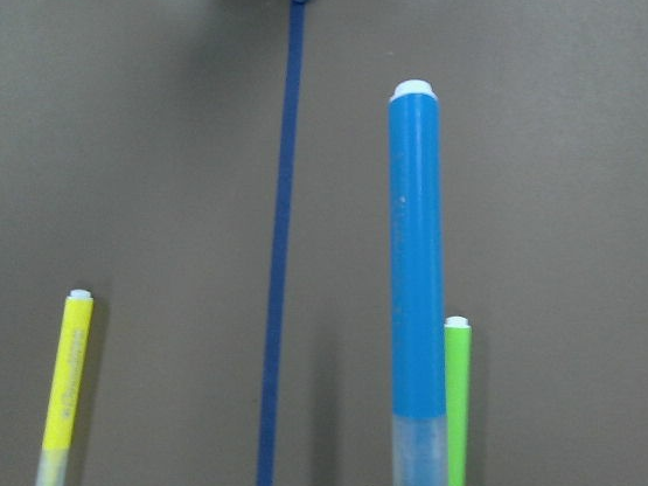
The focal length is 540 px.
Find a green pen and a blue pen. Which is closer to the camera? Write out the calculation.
Green pen: at (458, 330), depth ≈ 30.7 cm
Blue pen: at (418, 425), depth ≈ 14.6 cm
Depths: 14.6 < 30.7
Closer to the camera: blue pen
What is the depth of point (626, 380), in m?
0.304
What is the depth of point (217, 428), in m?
0.328
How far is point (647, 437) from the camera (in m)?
0.298
